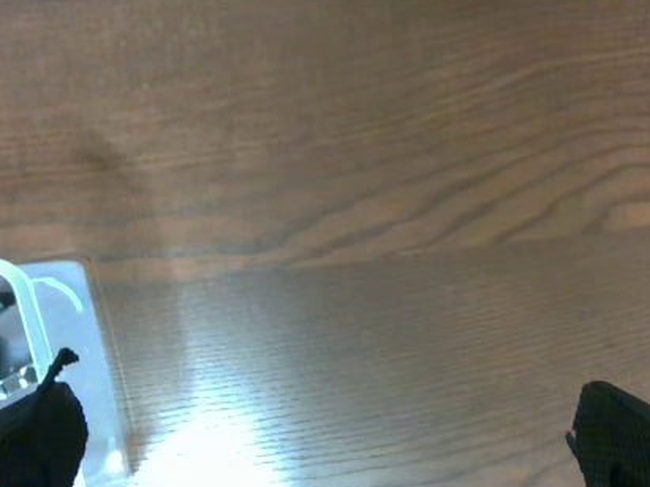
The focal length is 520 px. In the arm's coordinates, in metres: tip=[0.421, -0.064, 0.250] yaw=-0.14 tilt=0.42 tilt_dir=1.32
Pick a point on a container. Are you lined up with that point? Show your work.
Container: pixel (49, 323)
Going straight down, the gripper lands at: (306, 282)
Gap right in the picture ≈ -0.176 m
Gap up in the picture ≈ -0.029 m
Picture right, in the arm's axes = (cos(yaw), sin(yaw)) = (cos(-0.14), sin(-0.14)) = (0.990, -0.140)
Picture up, in the arm's axes = (-sin(yaw), cos(yaw)) = (0.140, 0.990)
Move = gap right × picture right + gap up × picture up = -0.176 × (0.990, -0.140) + (-0.029) × (0.140, 0.990) = (-0.178, -0.004) m
New position = tip + move = (0.421, -0.064) + (-0.178, -0.004) = (0.243, -0.068) m
Length of the move = √((-0.178)² + (-0.004)²) = 0.178 m
Lined up (within 0.02 m)? 0.178 ≥ 0.02, so no
